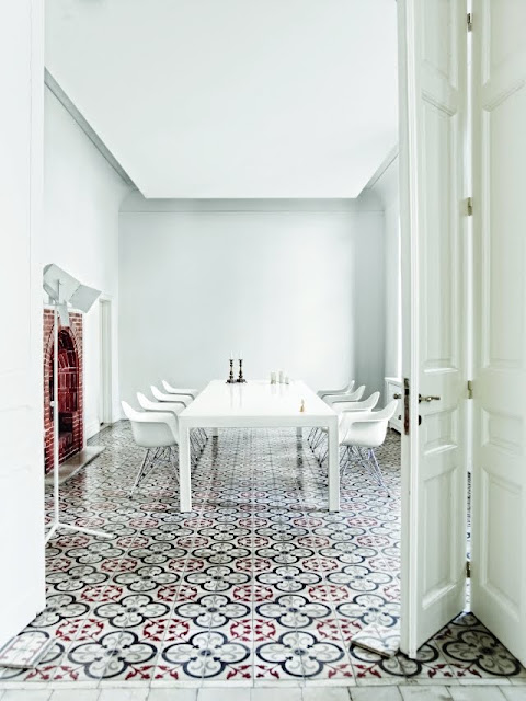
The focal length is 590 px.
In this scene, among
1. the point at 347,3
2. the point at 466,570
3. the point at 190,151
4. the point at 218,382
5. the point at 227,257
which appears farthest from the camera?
the point at 227,257

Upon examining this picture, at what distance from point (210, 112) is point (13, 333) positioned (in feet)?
13.3

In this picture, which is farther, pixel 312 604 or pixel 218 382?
pixel 218 382

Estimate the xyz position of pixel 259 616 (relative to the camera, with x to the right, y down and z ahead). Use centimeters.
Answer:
(-2, 138, 306)

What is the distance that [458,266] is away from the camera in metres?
2.92

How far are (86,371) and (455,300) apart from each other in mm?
6569

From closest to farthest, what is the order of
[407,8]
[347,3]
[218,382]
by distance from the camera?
[407,8], [347,3], [218,382]

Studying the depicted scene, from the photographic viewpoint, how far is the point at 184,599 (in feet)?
10.7

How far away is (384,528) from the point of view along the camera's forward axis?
454 centimetres

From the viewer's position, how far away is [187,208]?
10.5 meters

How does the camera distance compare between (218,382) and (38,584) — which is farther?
(218,382)

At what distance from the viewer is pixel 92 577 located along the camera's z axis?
141 inches

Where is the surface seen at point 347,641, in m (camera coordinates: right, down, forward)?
(0.40, 1.38, 2.80)

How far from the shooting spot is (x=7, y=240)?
110 inches

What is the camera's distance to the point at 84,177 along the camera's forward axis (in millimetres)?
8211

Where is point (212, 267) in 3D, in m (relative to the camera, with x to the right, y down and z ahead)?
(-0.91, -1.47, 10.55)

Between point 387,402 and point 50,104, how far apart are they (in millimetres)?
6865

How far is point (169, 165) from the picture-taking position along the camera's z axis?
25.7 ft

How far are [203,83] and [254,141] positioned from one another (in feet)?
5.12

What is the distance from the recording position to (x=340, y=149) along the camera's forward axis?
7.25 meters

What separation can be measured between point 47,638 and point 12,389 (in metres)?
1.21

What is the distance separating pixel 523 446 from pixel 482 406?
14.7 inches
